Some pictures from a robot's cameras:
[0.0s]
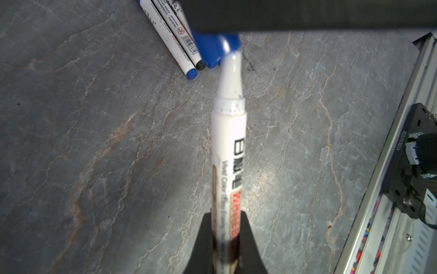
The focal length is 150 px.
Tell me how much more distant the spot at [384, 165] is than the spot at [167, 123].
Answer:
By about 77 mm.
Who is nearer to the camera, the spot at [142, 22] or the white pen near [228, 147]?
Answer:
The white pen near [228, 147], by the look of it.
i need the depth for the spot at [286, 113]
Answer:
217 mm or so.
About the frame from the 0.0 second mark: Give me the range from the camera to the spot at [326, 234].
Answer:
The spot at [326, 234] sits about 201 mm away.
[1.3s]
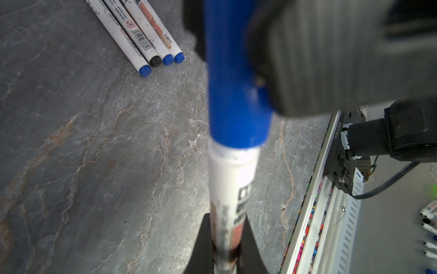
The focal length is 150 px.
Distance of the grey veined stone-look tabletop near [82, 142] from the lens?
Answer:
Its depth is about 147 mm.
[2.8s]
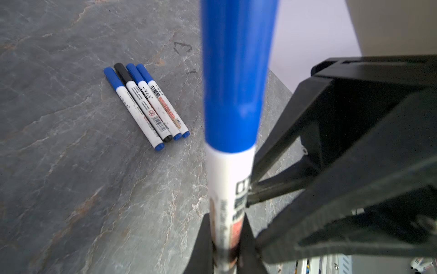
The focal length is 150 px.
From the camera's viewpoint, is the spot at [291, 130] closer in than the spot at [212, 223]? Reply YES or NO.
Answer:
NO
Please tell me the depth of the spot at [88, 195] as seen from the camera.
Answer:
About 169 mm.
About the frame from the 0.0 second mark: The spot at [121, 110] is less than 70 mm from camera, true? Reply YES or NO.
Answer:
NO
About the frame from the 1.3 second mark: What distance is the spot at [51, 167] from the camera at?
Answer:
Roughly 135 mm.
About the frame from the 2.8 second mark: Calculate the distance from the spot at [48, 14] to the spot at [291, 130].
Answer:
~368 mm
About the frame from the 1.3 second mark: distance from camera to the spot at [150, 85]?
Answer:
Looks like 182 mm.
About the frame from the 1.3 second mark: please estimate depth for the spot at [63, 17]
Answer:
The spot at [63, 17] sits about 158 mm away.
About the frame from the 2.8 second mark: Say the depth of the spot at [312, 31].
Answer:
Estimated at 439 mm.
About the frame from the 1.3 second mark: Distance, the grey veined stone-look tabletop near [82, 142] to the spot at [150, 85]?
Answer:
Around 86 mm.
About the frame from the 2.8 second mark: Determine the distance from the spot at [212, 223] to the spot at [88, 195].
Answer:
Looks like 185 mm.
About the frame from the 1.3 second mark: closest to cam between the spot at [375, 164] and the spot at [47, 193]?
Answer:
The spot at [47, 193] is closest.
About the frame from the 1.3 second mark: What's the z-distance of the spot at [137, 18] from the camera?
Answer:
Roughly 178 mm from the viewpoint.
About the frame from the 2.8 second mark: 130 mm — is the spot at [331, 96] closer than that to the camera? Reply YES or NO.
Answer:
YES
